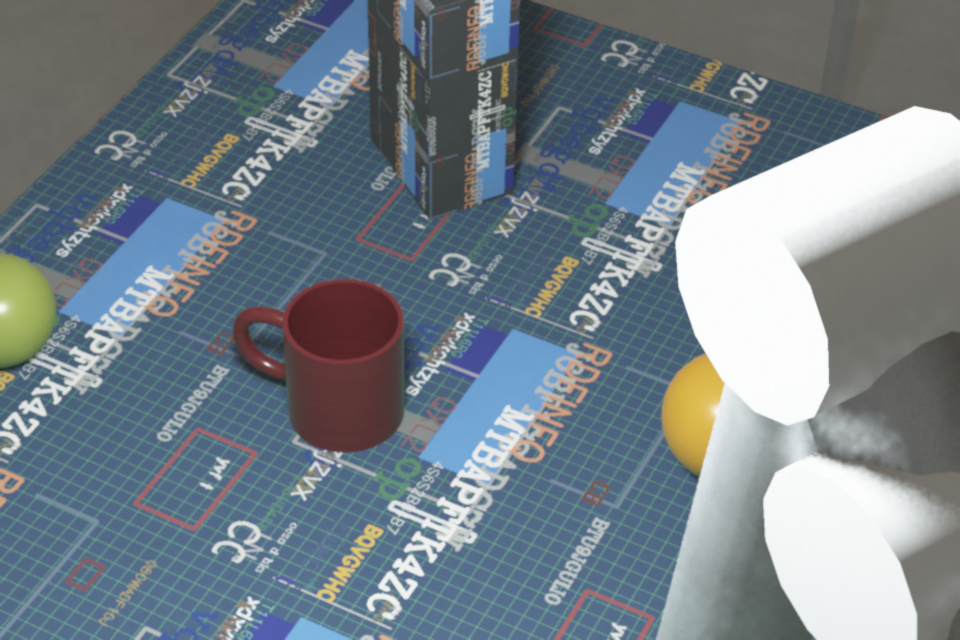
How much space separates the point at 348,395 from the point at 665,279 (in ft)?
0.83

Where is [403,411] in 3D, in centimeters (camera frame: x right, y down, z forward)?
(-4.6, 5.5, 133.5)

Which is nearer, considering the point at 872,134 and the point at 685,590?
the point at 872,134

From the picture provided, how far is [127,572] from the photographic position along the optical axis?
125.0cm

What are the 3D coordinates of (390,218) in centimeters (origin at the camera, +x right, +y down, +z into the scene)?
(-5.9, -6.7, 146.5)

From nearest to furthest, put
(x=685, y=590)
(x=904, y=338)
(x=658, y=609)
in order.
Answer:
(x=904, y=338), (x=685, y=590), (x=658, y=609)

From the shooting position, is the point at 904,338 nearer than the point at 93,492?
Yes

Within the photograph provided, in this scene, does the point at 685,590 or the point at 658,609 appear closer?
the point at 685,590

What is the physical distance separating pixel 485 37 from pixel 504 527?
1.020ft

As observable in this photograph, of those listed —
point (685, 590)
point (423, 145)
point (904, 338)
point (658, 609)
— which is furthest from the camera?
point (423, 145)

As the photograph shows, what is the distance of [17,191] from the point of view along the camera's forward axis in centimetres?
256.6

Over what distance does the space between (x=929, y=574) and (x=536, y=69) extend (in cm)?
87.3

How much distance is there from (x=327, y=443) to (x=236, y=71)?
1.208 ft

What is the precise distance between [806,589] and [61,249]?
751mm

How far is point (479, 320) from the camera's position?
4.589ft

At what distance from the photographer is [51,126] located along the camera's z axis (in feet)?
8.70

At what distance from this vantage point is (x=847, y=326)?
73.2 cm

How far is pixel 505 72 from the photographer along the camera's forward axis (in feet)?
4.62

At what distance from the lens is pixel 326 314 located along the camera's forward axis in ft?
4.36

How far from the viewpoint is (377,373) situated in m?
1.28

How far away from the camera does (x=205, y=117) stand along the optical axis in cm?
153.6

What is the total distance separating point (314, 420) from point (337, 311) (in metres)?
0.07

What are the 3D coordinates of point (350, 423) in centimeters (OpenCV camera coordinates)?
(-7.5, 6.0, 130.0)
